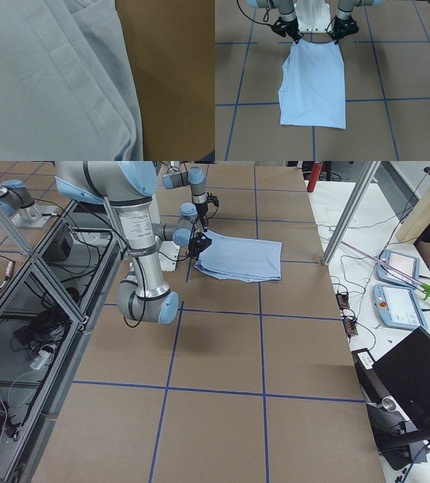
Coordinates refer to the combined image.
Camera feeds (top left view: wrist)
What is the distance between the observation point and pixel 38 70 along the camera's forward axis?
0.207 meters

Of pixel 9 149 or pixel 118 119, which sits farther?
pixel 9 149

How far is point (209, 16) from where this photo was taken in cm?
19.3

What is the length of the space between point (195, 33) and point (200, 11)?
2.0 centimetres

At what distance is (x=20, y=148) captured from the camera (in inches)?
8.21

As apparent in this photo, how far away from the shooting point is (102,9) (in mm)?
202

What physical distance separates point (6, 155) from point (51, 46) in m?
0.111

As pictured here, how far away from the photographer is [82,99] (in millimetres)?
199

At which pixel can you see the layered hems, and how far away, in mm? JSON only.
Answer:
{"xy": [93, 111], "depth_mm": 196}

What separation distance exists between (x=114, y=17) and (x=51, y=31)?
6.0 cm

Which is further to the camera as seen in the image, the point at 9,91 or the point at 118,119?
the point at 9,91

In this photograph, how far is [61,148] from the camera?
20.2 centimetres

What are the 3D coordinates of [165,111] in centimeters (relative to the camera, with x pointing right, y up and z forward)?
(5.1, -2.7, 19.9)

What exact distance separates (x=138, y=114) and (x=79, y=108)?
5.3cm

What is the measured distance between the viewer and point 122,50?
0.201m

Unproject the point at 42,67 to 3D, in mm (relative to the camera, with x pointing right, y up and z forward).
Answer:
(-61, 12, 207)

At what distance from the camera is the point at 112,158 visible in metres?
0.185
